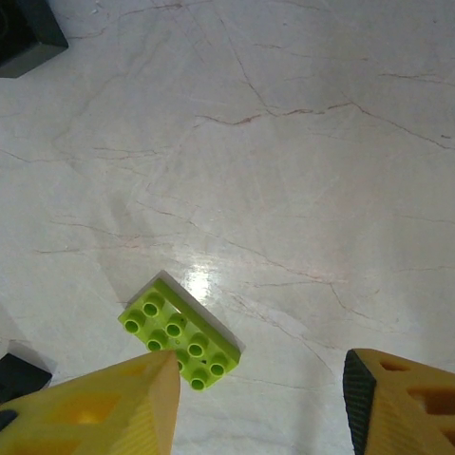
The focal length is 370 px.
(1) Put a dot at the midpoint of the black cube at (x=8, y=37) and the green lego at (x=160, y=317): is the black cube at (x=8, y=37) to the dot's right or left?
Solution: Left.
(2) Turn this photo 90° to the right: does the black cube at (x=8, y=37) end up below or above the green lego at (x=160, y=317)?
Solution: Above.
